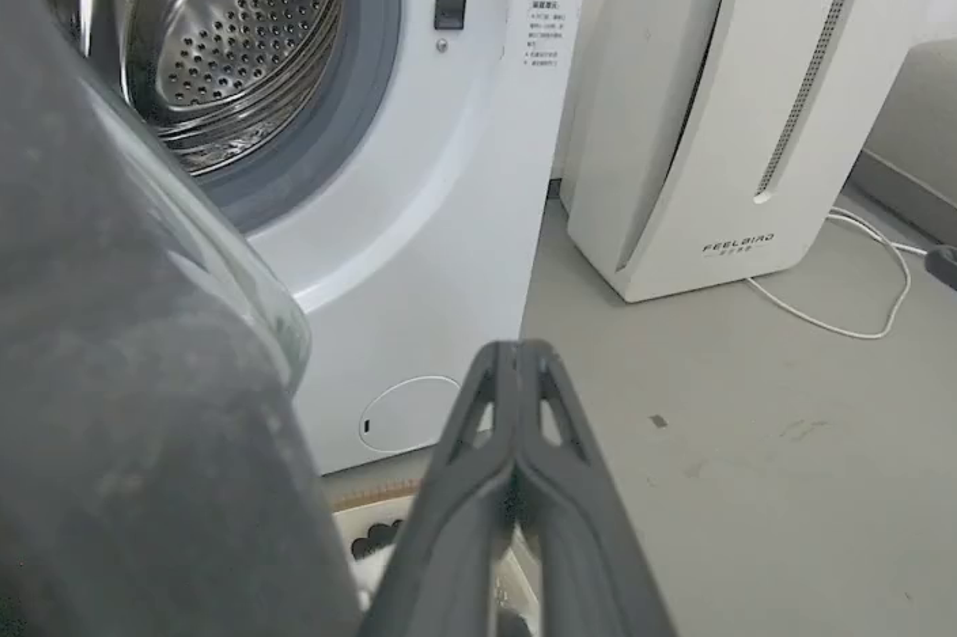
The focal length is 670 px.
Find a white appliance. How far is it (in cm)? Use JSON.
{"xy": [729, 121], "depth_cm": 84.4}
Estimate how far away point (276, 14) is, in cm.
70.1
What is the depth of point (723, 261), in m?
1.05
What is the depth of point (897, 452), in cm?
87.1
